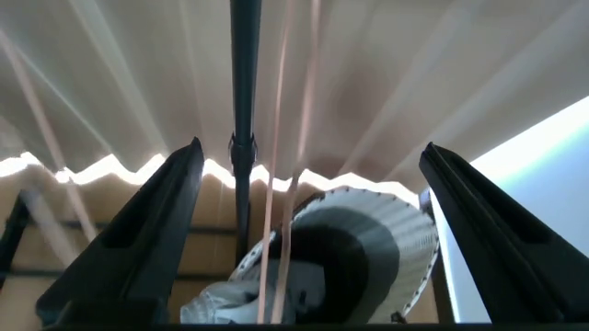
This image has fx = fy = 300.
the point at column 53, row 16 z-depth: 487 millimeters
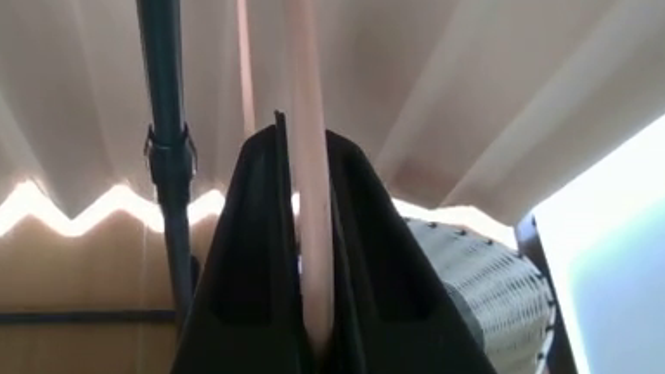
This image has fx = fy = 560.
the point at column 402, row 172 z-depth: 1109 millimeters
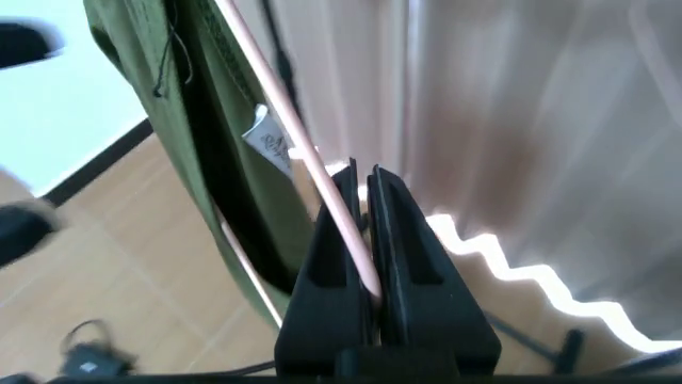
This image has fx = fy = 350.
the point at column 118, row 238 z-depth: 1418 millimeters
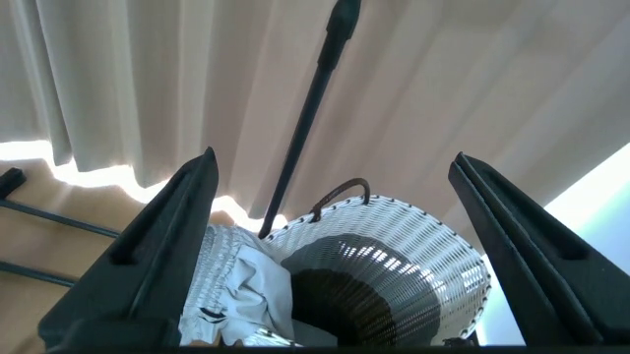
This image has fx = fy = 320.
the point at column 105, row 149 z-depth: 927 millimeters
